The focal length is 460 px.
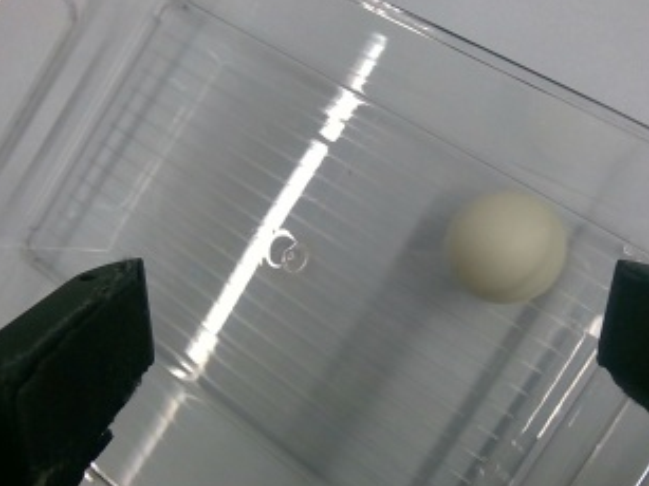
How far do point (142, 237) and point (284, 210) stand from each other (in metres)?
0.07

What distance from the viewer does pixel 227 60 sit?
0.23 meters

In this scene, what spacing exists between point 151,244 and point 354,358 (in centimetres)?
11.3

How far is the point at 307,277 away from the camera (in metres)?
0.21

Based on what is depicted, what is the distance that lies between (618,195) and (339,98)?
0.410 feet

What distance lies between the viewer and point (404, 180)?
20.1 centimetres

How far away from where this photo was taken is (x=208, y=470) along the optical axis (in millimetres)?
211

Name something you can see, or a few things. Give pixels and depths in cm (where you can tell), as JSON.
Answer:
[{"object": "clear plastic bin", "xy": [204, 140]}, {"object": "small white ball", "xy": [504, 246], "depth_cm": 18.7}]

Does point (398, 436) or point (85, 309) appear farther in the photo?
point (398, 436)

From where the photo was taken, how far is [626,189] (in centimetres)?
18.2

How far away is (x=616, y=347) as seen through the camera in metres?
0.08

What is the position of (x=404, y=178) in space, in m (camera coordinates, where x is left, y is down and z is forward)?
(-0.035, -0.028, 0.201)

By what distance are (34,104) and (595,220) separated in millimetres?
283

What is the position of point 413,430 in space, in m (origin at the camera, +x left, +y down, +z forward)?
(-0.038, 0.079, 0.192)

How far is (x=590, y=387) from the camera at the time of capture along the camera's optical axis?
181 millimetres

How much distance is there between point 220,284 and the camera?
0.711 feet

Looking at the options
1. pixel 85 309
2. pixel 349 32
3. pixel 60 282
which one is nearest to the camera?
pixel 85 309

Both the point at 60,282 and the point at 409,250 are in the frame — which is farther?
the point at 60,282
